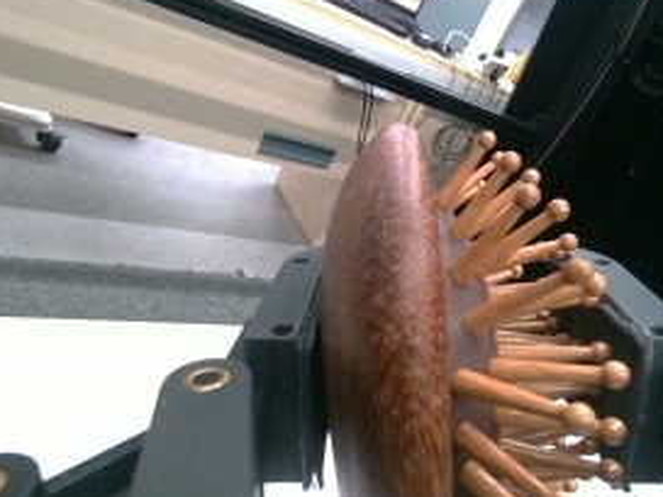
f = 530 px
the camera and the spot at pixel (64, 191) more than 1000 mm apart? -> Yes
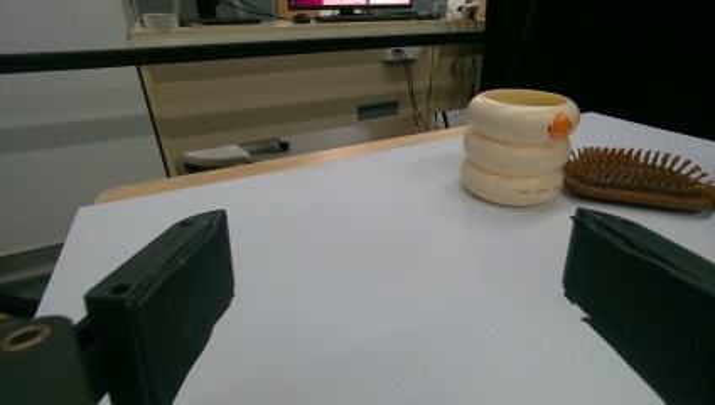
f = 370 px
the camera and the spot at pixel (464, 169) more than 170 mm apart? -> Yes
